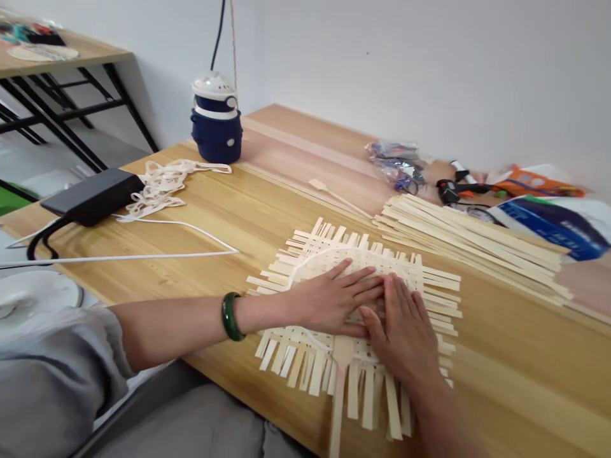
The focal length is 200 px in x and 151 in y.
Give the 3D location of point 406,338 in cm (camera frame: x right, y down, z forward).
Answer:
(11.9, 17.6, 26.1)

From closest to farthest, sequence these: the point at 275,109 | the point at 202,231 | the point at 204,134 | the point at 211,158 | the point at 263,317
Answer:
the point at 263,317 < the point at 202,231 < the point at 204,134 < the point at 211,158 < the point at 275,109

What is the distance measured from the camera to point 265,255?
0.328m

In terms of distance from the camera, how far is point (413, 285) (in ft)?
1.182

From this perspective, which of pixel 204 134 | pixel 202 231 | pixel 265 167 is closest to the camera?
pixel 202 231

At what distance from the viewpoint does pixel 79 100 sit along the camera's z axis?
1135 mm

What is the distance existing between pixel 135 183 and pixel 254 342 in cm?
39.3

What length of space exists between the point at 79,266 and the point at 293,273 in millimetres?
323

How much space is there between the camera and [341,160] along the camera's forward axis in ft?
1.822

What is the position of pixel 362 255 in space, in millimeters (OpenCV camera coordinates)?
(96, 61, 369)

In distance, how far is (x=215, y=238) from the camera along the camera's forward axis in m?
0.323

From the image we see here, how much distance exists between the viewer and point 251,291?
287 millimetres

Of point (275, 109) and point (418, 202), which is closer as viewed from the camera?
point (418, 202)

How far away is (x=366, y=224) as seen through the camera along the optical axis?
1.394ft

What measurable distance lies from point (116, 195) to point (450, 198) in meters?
0.678

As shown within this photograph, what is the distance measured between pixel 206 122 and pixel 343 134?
0.422 meters

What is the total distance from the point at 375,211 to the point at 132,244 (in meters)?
0.467

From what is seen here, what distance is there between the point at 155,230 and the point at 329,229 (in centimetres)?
30.8

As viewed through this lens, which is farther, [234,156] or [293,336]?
[234,156]

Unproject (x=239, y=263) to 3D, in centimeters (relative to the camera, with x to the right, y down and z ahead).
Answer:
(-10.7, 7.3, 31.1)

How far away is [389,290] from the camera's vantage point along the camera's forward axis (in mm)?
314

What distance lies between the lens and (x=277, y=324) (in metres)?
0.226

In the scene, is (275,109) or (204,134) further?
(275,109)
